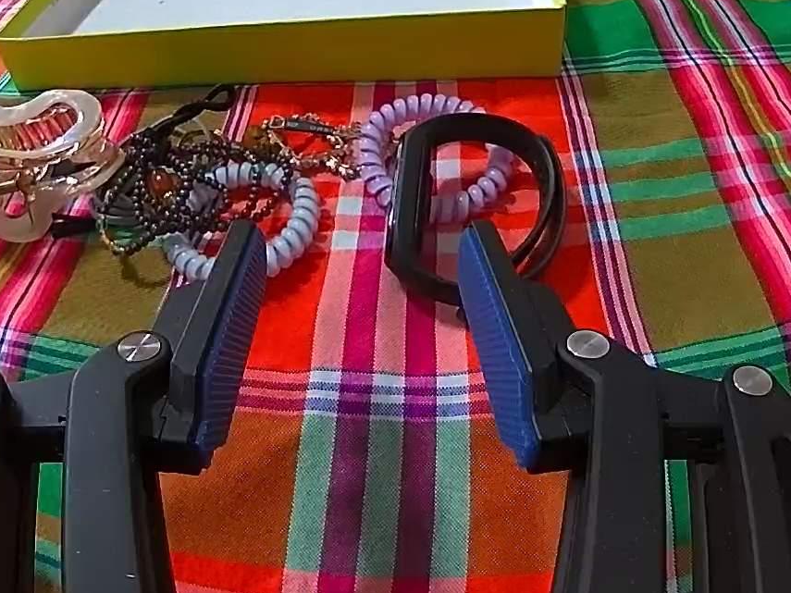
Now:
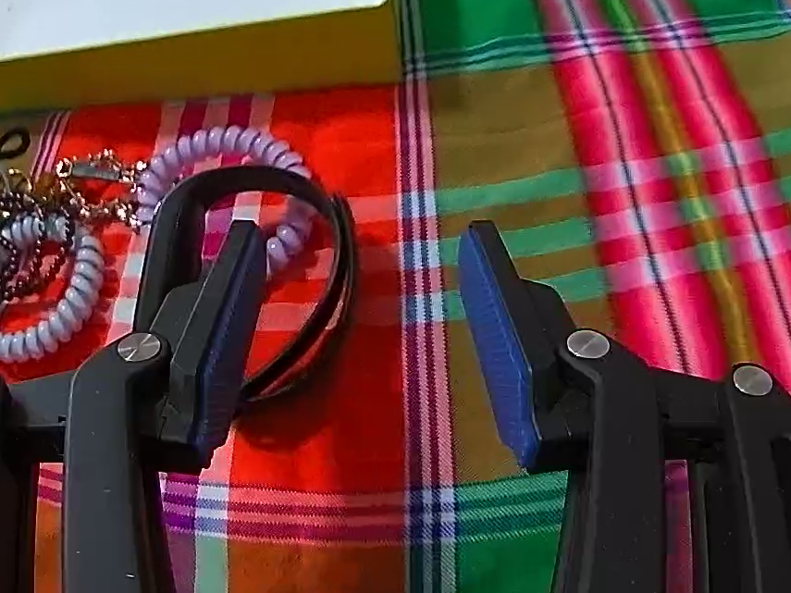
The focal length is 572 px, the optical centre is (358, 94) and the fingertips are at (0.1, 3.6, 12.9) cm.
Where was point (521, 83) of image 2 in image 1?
[648, 82]
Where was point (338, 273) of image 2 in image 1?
[549, 196]
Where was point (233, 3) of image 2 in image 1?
[406, 4]
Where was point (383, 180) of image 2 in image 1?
[560, 142]
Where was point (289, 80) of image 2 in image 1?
[468, 69]
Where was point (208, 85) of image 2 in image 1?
[399, 67]
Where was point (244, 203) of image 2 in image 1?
[448, 156]
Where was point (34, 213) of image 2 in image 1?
[243, 158]
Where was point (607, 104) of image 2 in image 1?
[713, 97]
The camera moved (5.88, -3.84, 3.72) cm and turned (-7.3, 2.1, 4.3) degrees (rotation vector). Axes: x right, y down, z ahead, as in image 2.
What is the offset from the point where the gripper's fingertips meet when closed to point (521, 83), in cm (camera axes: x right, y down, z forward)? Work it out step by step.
Same point in image 1: (648, 82)
Lens distortion: too large to triangulate
Depth: about 18.1 cm
Right of the camera: about 5.3 cm
Down from the camera: about -0.4 cm
From the fingertips = (right, down, depth) - fingertips = (5.3, -0.4, 18.1) - (0.1, 3.6, 12.9) = (5.2, -4.0, 5.2) cm
Would closing now pinch that exact spot? no
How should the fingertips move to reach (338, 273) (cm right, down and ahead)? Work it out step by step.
Same point in image 1: (549, 196)
Lens distortion: small
Corrected for the turn = (549, 196) rotated by (7.3, -2.1, -4.3) degrees = (528, 108)
Shift in x = 528 - 338 = 190 px
Pixels from centre = 528 - 358 = 170 px
Depth = (focal length * move right - pixels from centre * move ahead) / shift = (572 * 5.88 - 170 * 3.72) / 190 = (3363.36 - 632.4) / 190 = 2730.96 / 190 = 14.4 cm
Right of the camera: about -0.5 cm
Down from the camera: about 4.7 cm
From the fingertips = (right, down, depth) - fingertips = (-0.5, 4.7, 14.4) - (0.1, 3.6, 12.9) = (-0.6, 1.1, 1.5) cm
Would closing now pinch that exact spot? maybe
